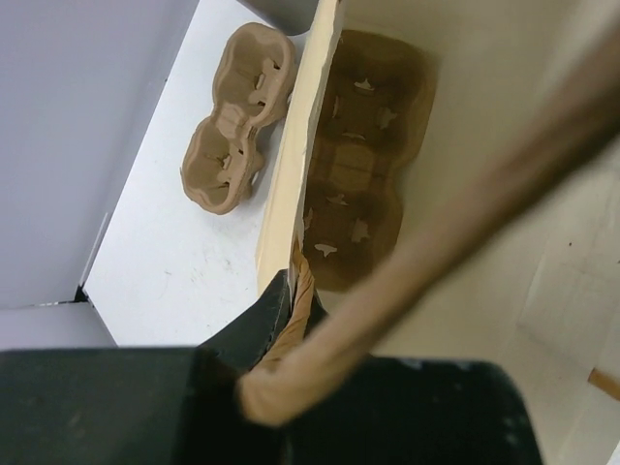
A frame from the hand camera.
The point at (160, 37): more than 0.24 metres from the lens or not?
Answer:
yes
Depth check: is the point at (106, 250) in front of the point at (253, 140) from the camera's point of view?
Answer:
no
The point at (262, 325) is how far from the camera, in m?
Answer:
0.090
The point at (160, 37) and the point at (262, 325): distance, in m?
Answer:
0.630
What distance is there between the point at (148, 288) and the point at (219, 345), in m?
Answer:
0.587
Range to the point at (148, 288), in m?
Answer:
0.611
